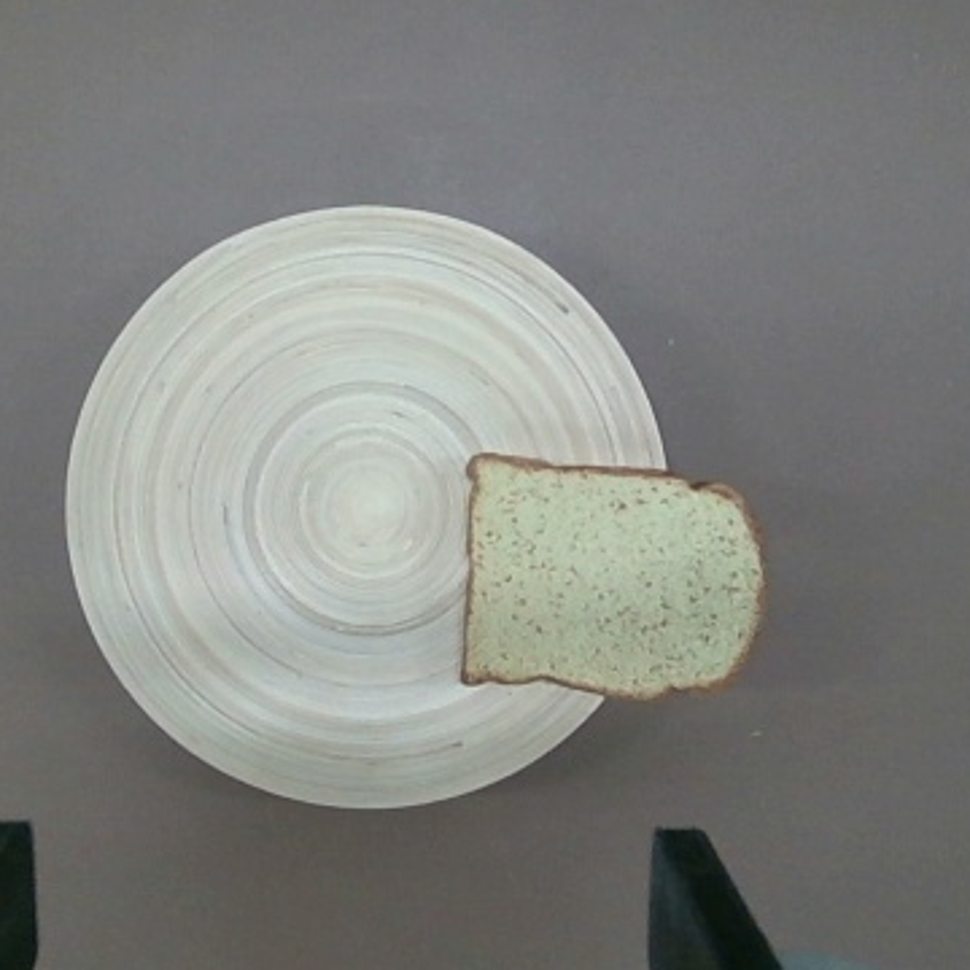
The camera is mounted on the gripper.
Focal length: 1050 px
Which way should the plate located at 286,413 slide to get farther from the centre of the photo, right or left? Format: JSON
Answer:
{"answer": "left"}
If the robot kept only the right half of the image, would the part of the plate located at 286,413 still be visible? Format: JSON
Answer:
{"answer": "no"}
